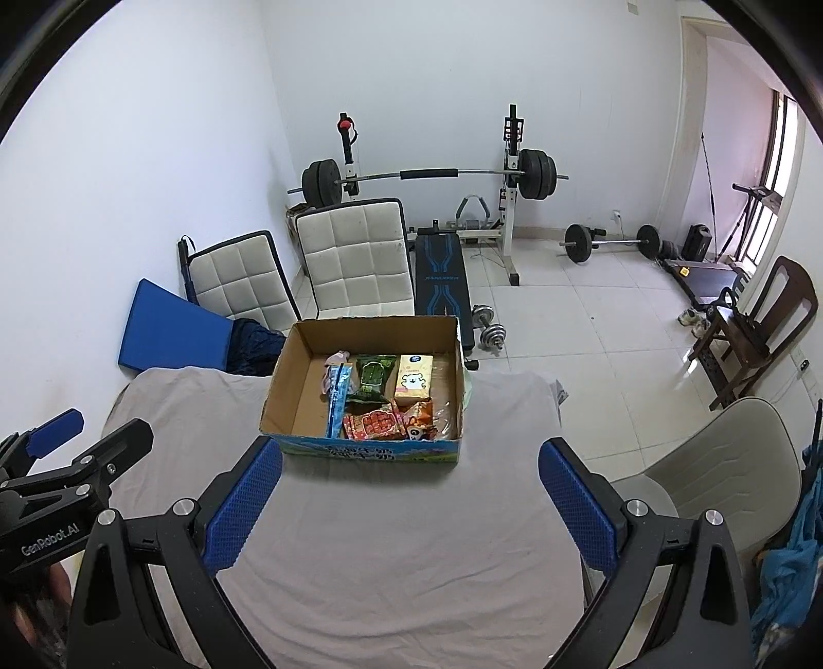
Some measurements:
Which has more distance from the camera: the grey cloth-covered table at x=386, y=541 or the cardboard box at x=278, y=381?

The cardboard box

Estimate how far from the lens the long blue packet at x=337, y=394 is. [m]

0.552 m

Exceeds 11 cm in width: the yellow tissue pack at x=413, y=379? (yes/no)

No

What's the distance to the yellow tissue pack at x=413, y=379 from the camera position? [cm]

56.1 cm

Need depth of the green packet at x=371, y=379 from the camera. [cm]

57.6 cm

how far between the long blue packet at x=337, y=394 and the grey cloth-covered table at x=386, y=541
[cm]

26.8 cm

